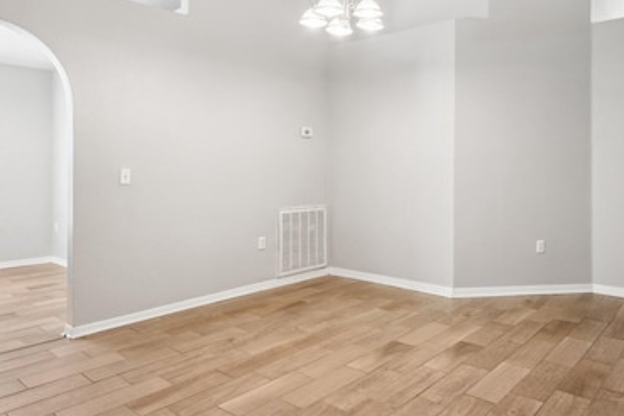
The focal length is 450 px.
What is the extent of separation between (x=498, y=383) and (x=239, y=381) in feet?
4.97

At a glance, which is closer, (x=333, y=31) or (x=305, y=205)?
(x=333, y=31)

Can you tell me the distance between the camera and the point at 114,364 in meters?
3.25

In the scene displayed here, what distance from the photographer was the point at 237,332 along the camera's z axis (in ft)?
12.1

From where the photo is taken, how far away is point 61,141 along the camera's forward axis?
22.1ft

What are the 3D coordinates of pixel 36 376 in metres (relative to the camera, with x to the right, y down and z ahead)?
(-1.61, 0.99, 3.16)

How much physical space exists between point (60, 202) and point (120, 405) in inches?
194

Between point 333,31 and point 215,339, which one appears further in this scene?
point 215,339

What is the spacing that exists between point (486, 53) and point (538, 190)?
4.75ft

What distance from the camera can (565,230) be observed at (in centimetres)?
414

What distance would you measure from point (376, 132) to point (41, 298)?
3725 millimetres

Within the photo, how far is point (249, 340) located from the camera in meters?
3.51

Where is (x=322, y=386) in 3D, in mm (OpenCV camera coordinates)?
(89, 1010, 2720)

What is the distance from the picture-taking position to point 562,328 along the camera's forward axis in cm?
330

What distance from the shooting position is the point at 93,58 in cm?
368

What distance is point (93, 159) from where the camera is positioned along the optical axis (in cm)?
376

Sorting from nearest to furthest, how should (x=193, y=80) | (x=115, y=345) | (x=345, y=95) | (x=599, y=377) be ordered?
(x=599, y=377)
(x=115, y=345)
(x=193, y=80)
(x=345, y=95)

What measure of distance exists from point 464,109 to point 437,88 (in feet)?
1.14

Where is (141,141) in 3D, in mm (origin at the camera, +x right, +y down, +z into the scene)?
(-1359, -575, 3983)

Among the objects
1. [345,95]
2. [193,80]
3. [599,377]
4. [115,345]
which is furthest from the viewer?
[345,95]

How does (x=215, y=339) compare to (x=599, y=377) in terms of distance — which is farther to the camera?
(x=215, y=339)

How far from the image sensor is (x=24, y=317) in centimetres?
444

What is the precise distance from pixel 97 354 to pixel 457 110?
137 inches
